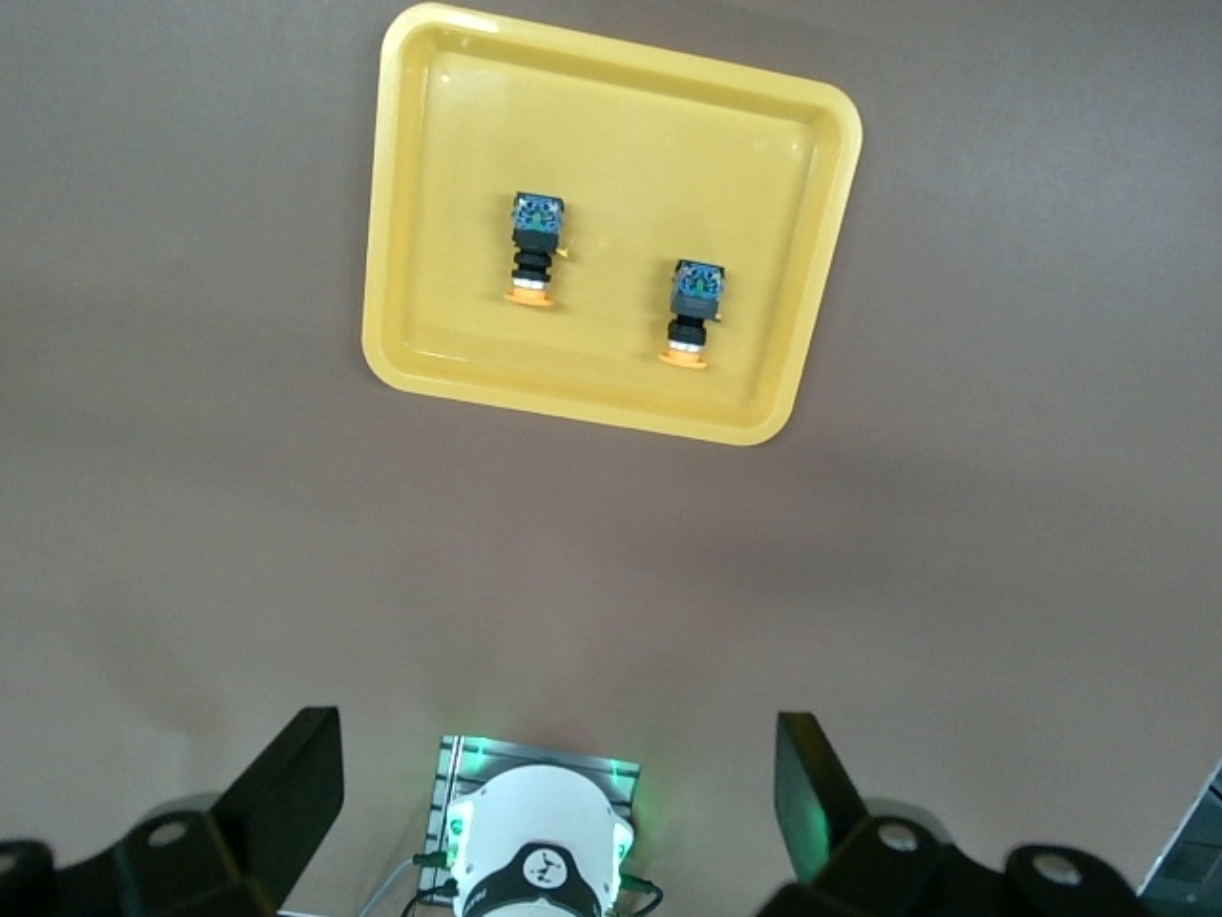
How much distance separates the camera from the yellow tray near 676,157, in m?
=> About 0.541 m.
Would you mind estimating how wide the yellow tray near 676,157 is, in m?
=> About 0.330 m.
